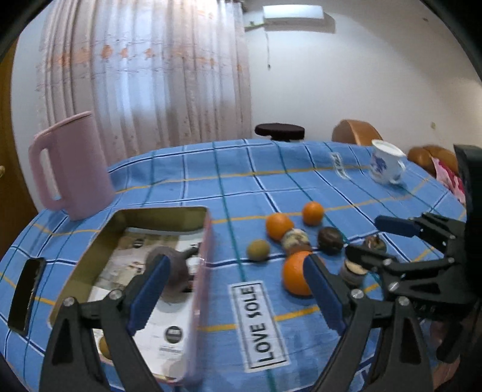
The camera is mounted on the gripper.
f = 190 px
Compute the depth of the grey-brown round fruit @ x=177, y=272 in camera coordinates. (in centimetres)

15.8 centimetres

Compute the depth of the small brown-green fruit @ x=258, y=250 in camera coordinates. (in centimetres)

20.5 centimetres

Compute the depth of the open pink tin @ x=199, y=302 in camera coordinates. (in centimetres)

13.3 centimetres

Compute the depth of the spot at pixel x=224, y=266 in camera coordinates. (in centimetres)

20.7 centimetres

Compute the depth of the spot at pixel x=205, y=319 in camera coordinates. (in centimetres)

14.3 centimetres

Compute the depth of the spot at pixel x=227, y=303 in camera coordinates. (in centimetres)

16.4 centimetres

